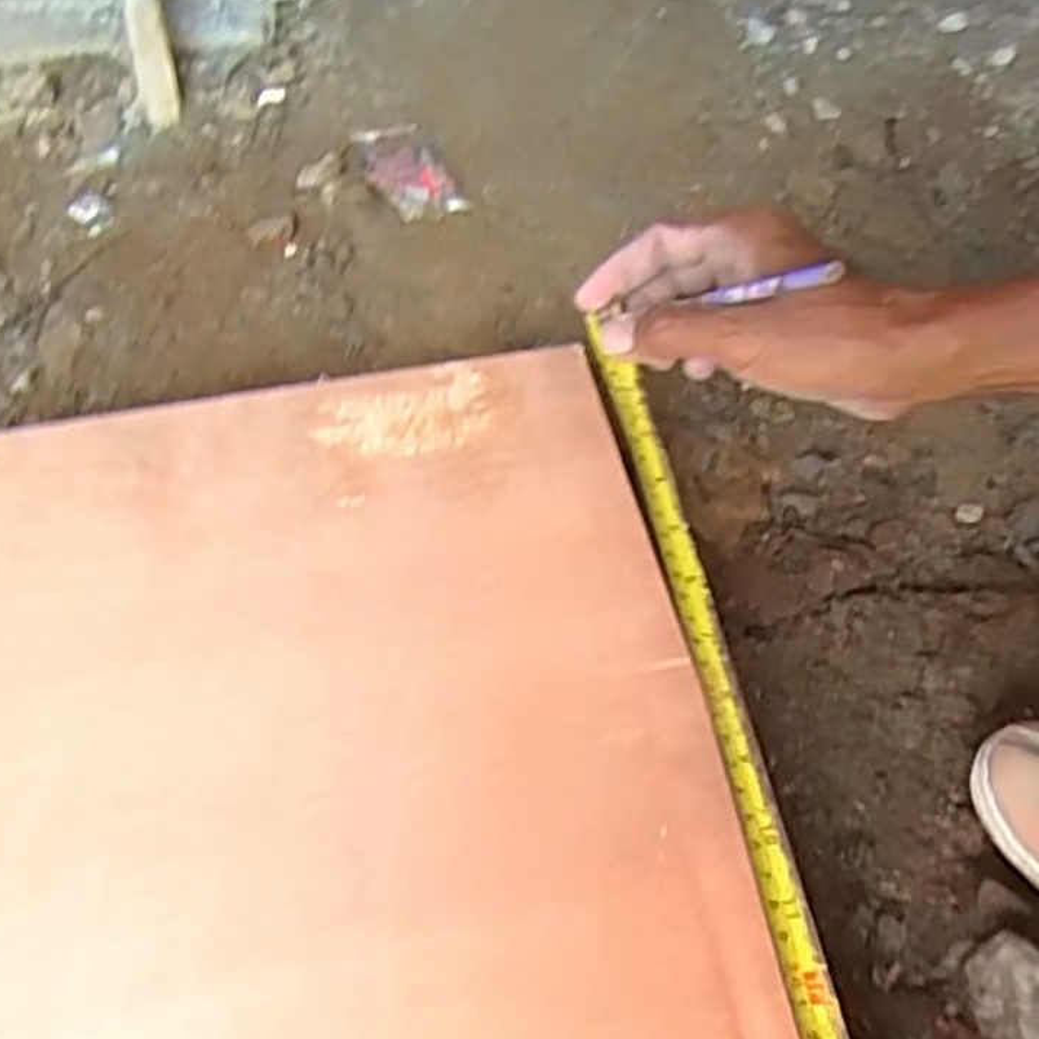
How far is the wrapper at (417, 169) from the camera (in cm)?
78.1
